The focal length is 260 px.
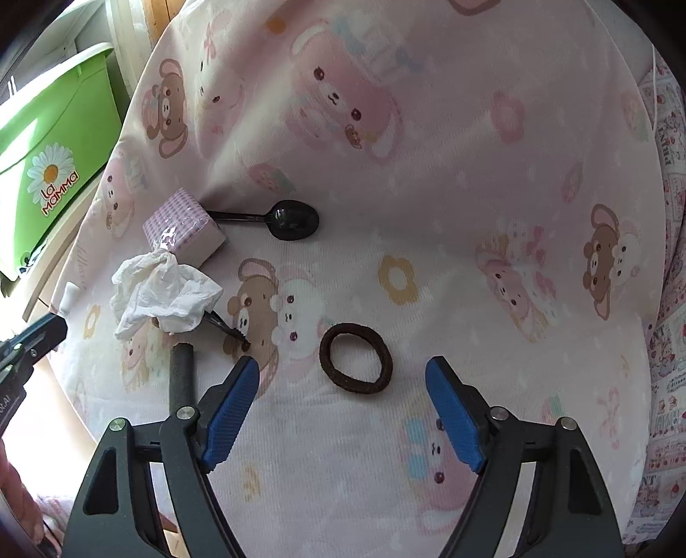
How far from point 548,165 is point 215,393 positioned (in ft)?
0.634

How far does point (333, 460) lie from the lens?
4.19 inches

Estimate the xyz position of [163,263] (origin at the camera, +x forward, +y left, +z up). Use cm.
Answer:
(13.5, 11.0, 1.6)

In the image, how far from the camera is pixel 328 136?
0.423ft

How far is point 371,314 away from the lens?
0.150m

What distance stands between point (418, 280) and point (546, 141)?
11.7cm

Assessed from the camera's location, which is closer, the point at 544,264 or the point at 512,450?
the point at 512,450

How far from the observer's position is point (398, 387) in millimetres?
125

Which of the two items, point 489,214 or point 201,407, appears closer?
point 201,407

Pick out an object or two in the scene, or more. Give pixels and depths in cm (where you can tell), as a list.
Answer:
- black spoon (291, 221): 18.0 cm
- crumpled tissue (163, 295): 12.8 cm
- patterned cloth (471, 171): 12.2 cm
- checked packet (182, 225): 16.0 cm
- brown hair tie (355, 358)

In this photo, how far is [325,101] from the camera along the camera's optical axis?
0.109m

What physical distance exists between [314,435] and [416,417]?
2.00 inches

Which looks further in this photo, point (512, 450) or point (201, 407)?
point (201, 407)

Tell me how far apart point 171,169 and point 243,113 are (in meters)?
0.108

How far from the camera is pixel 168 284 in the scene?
0.131 m

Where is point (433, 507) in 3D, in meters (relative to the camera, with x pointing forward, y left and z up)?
(0.088, -0.043, -0.104)

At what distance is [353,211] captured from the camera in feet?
0.568

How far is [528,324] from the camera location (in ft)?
0.450
